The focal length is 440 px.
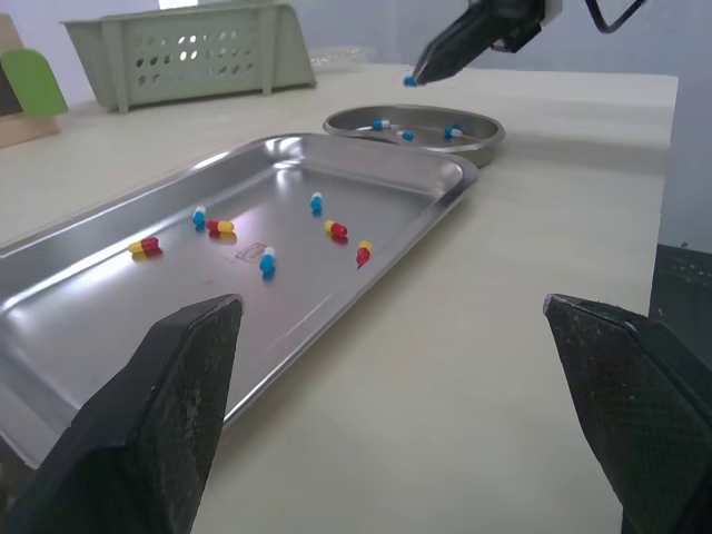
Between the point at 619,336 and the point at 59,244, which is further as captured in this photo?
the point at 59,244

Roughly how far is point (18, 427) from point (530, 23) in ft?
1.25

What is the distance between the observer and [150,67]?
623 millimetres

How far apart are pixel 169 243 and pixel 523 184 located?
27.4 cm

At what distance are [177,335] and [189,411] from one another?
1.3cm

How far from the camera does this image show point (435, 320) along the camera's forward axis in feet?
0.72

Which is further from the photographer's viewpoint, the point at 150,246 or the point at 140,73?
the point at 140,73

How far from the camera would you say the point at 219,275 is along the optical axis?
0.27 m

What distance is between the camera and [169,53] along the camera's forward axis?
618 mm

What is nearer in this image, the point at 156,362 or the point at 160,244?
the point at 156,362

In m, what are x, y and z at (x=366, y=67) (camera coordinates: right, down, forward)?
(0.013, -0.371, 0.796)

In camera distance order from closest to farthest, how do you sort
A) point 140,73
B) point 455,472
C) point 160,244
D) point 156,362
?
point 156,362, point 455,472, point 160,244, point 140,73

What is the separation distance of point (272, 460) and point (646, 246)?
0.25 metres

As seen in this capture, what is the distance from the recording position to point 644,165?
369 mm

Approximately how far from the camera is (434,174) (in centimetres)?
33.0

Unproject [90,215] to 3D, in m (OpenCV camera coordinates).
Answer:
(-0.179, -0.036, 0.287)

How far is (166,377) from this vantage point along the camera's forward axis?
6.4 cm

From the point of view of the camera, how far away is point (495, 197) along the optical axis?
333 mm

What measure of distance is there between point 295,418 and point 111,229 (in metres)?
0.20

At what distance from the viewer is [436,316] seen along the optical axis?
0.22 metres

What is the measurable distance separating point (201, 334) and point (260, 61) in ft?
2.19

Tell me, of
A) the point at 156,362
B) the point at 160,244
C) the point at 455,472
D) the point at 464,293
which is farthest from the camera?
the point at 160,244

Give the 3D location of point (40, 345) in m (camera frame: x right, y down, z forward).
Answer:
(-0.163, 0.039, 0.220)
